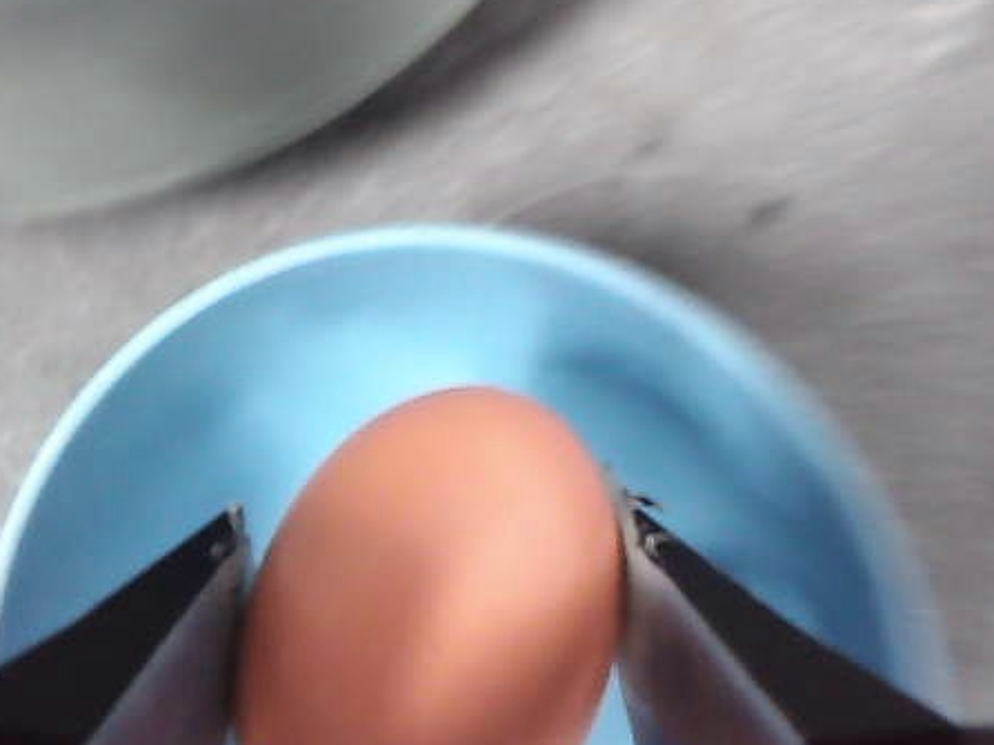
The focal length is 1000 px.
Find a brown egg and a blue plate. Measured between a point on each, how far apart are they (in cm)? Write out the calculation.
Brown egg: pixel (436, 614), depth ≈ 10.1 cm
Blue plate: pixel (247, 381), depth ≈ 15.6 cm
Offset across the image ≈ 3.6 cm
Depth offset = 15.6 - 10.1 = 5.5 cm
Total distance = sqrt(offset across the image^2 + depth offset^2) = sqrt(3.6^2 + 5.5^2) = 6.6 cm
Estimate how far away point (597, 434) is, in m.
0.164
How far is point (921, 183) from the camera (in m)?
0.179
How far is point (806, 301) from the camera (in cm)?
17.8
